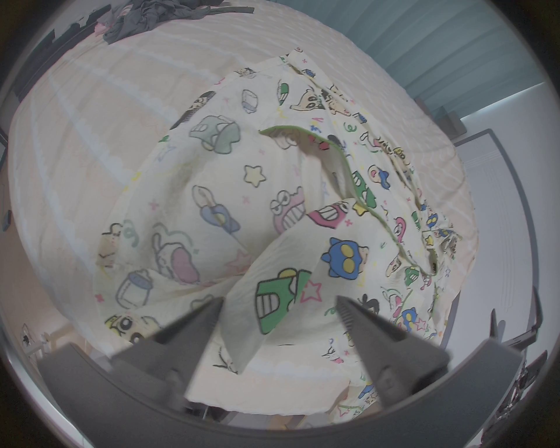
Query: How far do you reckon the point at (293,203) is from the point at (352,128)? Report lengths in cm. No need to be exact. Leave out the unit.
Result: 17
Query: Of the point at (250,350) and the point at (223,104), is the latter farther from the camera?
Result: Yes
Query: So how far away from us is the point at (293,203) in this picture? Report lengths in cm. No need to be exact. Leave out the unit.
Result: 14
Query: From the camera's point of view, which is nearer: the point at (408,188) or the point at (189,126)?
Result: point at (189,126)
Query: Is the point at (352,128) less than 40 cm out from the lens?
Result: Yes
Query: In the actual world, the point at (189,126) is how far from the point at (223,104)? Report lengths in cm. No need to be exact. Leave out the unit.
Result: 5
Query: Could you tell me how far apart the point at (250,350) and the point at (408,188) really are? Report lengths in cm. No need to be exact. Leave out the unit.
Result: 34
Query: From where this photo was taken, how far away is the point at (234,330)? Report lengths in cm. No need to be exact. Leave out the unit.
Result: 8
